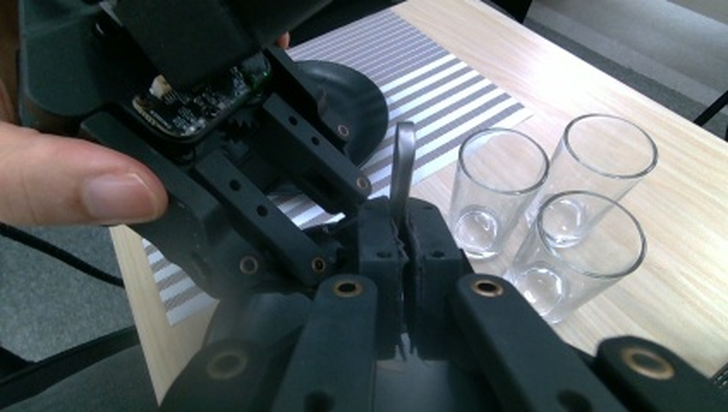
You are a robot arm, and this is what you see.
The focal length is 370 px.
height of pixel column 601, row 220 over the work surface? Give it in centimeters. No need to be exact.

9

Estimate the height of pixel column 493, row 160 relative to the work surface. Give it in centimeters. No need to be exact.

8

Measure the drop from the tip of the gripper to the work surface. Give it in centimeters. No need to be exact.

22

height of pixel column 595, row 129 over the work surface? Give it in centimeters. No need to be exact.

10

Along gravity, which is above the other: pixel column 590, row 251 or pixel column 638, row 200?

pixel column 590, row 251

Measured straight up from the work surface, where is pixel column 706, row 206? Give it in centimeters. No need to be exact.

0

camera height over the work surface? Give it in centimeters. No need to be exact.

32

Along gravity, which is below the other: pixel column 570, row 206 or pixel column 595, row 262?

pixel column 595, row 262

